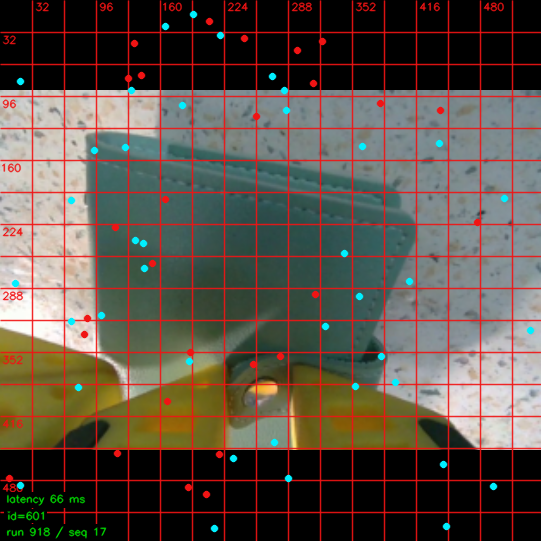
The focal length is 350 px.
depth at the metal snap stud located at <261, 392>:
8.8 cm
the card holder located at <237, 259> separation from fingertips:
3.6 cm
